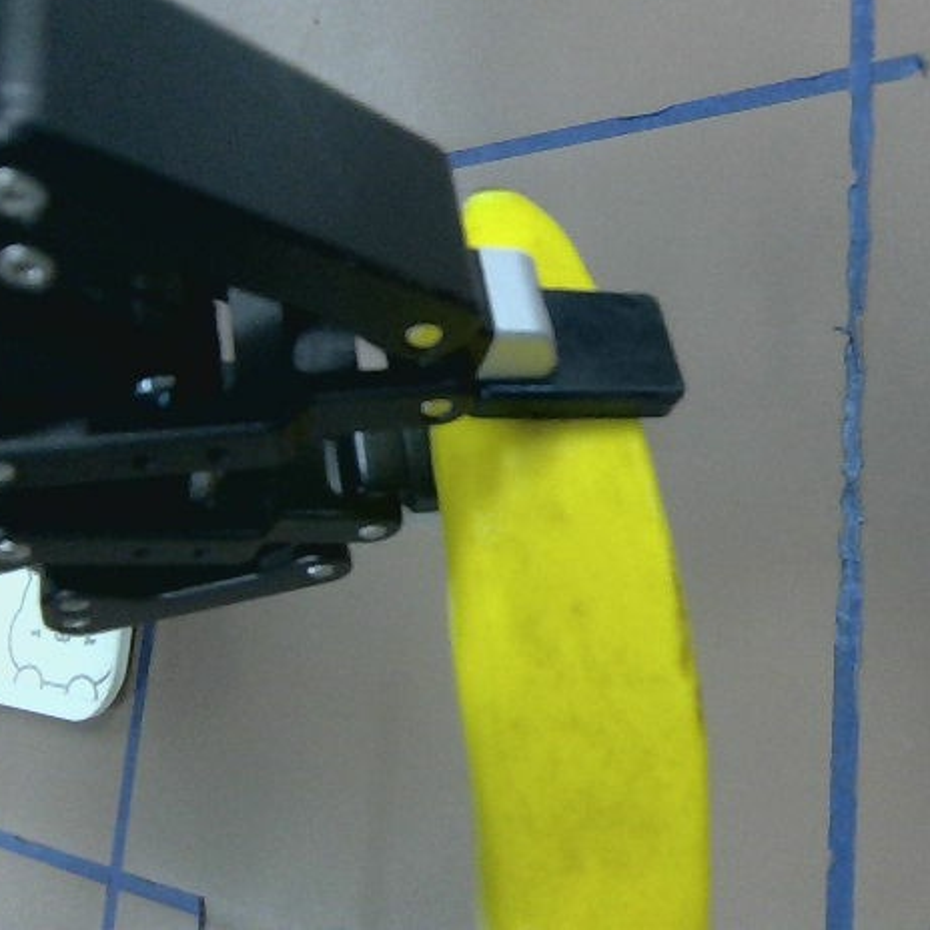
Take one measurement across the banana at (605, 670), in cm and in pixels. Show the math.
Physical size: about 3.8 cm
Endpoints: (457, 688), (692, 661)
Apparent size = sqrt((692 - 457)^2 + (688 - 661)^2) = 237 px
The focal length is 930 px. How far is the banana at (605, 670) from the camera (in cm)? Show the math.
Distance from the camera = focal length * physical size / apparent size = 930 * 3.8 / 237 = 14.9 cm
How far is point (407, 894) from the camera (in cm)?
42.5
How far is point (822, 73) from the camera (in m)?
0.395
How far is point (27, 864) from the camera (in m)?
0.557
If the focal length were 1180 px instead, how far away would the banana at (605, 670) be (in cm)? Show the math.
Distance from the camera = focal length * physical size / apparent size = 1180 * 3.8 / 237 = 18.9 cm
